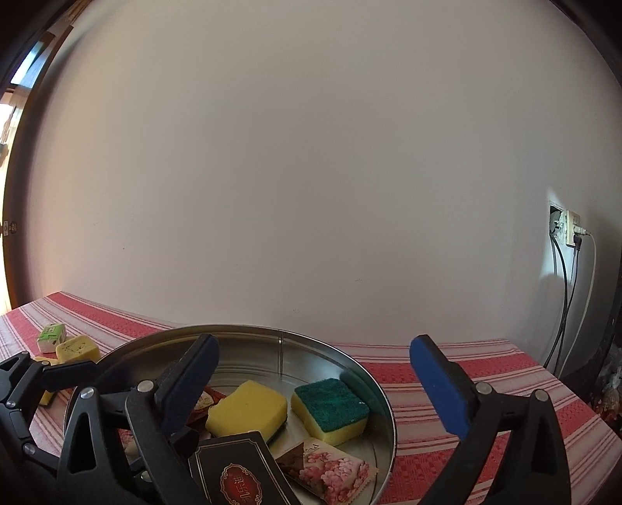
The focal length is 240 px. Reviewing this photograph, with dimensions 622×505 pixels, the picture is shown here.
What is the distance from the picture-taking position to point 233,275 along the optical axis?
0.336 metres

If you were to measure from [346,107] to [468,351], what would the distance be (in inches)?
16.19

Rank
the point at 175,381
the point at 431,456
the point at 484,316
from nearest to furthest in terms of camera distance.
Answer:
the point at 175,381, the point at 431,456, the point at 484,316

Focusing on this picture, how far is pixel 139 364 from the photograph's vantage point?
0.577 ft

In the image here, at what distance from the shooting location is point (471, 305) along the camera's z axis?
0.329 meters

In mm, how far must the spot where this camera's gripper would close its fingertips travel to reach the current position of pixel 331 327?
224

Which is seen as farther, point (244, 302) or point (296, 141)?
point (244, 302)

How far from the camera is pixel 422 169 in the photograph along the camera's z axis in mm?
291

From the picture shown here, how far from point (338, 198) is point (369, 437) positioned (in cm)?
27.7

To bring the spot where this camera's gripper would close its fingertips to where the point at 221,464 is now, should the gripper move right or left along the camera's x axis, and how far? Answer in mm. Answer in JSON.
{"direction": "left", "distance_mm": 51}

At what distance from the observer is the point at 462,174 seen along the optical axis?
0.945 feet

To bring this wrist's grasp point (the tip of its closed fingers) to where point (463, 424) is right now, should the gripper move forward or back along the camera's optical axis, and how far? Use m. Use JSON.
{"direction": "back", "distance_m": 0.077}

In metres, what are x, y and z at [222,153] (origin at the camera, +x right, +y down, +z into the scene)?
(-0.127, -0.164, 0.300)

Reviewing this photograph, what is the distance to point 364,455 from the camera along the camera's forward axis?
14.3cm

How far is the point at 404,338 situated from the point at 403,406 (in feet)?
0.493

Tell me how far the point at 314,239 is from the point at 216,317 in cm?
19.4

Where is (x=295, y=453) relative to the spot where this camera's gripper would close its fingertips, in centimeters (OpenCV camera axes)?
(-1.3, 9.4, 0.3)

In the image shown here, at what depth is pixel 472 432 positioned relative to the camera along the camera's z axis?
0.043 m

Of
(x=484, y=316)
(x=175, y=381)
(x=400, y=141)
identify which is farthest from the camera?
(x=484, y=316)

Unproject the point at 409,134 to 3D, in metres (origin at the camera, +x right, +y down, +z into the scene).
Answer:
(0.138, -0.188, 0.281)

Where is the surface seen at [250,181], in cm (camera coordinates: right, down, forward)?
(-8.4, -11.9, 30.7)

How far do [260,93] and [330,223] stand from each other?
0.221 meters

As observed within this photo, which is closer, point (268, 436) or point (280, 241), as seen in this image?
point (268, 436)

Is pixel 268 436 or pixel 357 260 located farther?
pixel 357 260

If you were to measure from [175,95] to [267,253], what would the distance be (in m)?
0.323

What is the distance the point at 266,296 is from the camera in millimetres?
341

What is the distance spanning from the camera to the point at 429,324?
13.32 inches
